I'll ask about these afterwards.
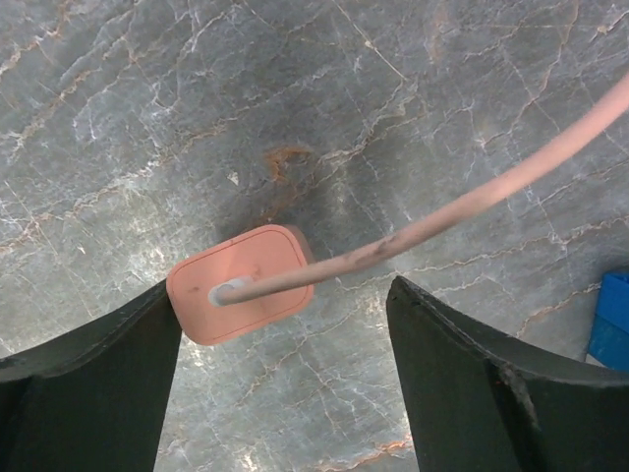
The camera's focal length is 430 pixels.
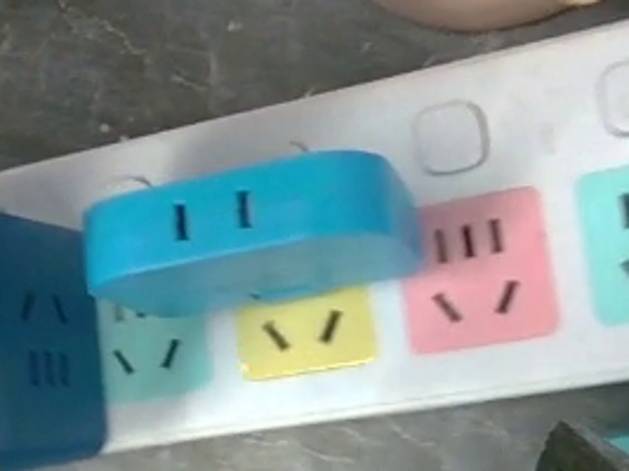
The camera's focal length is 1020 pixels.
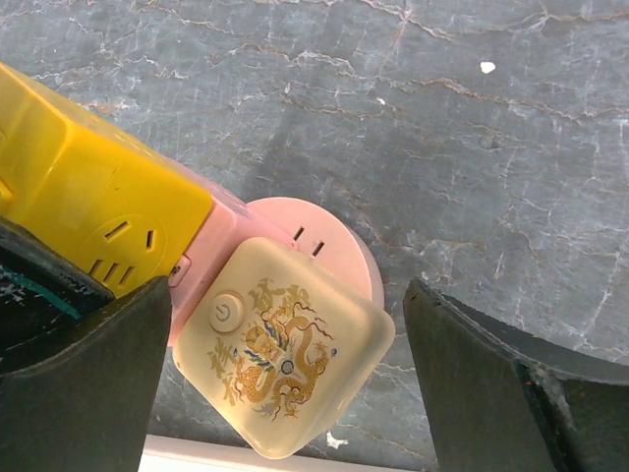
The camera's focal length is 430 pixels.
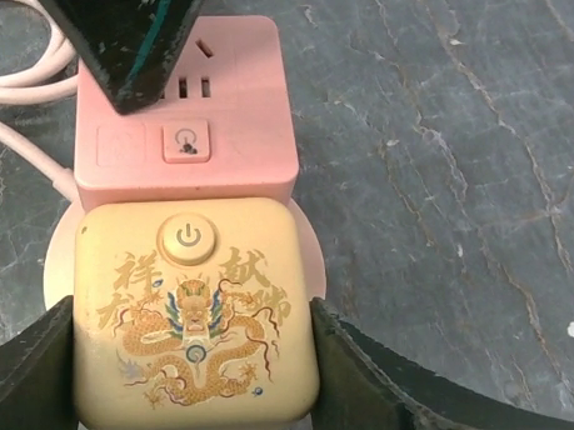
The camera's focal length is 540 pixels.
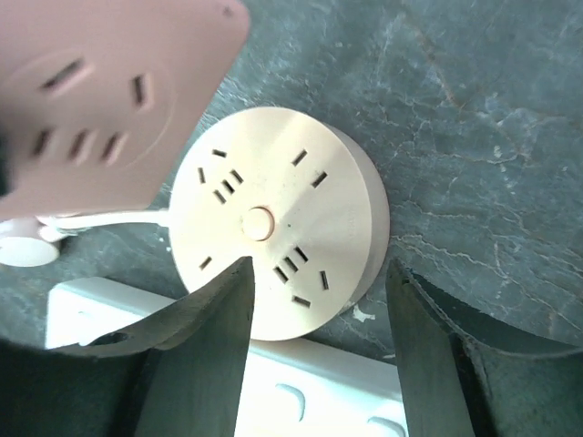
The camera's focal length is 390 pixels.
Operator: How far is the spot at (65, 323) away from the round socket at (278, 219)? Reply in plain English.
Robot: I'd say 147 millimetres.
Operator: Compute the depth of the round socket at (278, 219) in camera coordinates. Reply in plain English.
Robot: That's 166 millimetres.
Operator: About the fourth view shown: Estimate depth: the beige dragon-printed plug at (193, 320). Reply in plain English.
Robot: Around 122 millimetres.
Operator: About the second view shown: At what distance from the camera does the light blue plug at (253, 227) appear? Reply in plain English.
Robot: Close to 189 millimetres.
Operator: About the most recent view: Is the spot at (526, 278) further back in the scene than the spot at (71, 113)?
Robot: yes
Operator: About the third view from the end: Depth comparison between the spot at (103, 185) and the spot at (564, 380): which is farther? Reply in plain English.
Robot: The spot at (103, 185) sits farther back.
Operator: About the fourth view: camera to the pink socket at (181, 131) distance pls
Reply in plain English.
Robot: Somewhere near 141 millimetres.
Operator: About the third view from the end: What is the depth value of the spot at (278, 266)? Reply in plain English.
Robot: The camera is 141 millimetres from the spot at (278, 266).
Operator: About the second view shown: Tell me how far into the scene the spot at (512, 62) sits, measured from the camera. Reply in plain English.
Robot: I'd say 237 millimetres.
